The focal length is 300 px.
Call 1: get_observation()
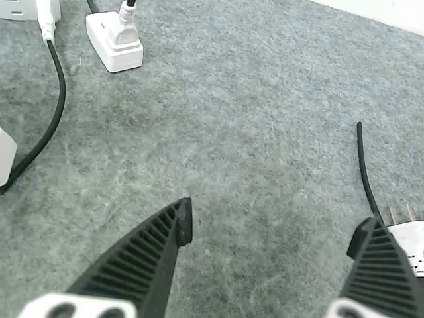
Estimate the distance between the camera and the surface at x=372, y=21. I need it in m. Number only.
0.381

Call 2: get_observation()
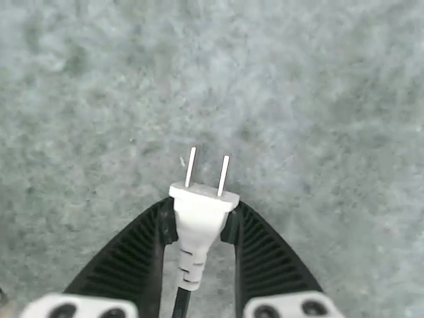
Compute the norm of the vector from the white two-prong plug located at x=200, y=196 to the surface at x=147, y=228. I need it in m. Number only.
0.023

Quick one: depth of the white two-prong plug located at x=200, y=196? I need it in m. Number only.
0.116

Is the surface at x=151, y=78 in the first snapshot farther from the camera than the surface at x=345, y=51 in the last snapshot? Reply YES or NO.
YES

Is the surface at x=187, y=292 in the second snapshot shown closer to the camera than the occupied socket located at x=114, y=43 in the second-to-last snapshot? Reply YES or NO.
YES

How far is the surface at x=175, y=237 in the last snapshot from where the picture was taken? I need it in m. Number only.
0.120

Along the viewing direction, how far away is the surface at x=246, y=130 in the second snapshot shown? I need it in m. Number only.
0.127

